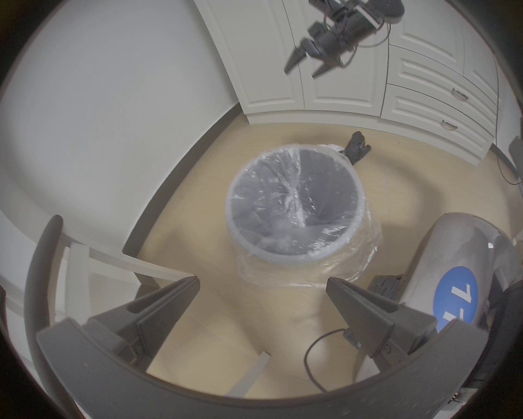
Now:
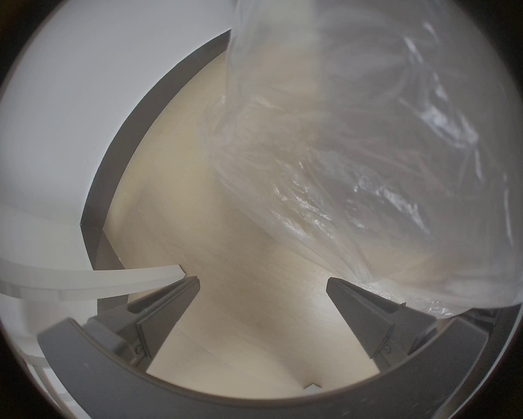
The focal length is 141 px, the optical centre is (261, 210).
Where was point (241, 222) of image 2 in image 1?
[226, 252]
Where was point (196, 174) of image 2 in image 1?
[206, 228]
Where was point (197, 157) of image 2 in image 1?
[206, 218]
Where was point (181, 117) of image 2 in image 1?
[195, 190]
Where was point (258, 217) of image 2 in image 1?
[234, 249]
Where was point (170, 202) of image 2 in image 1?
[191, 242]
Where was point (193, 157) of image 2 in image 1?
[204, 218]
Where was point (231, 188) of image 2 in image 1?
[223, 235]
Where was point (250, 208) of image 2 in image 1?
[231, 245]
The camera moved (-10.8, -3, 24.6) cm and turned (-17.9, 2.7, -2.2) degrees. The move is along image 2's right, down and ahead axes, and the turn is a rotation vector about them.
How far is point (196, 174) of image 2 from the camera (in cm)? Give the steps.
Match in image 1: (206, 228)
Lens distortion: small
Without the rotation = (206, 228) rotated by (17.9, -2.7, 2.2) degrees = (198, 181)
Parallax in y = 181 - 174 = 7 px, too small to triangulate
Estimated depth ≈ 27.1 cm
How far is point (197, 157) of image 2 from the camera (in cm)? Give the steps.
Match in image 1: (206, 218)
Lens distortion: too large to triangulate
Estimated depth ≈ 28.4 cm
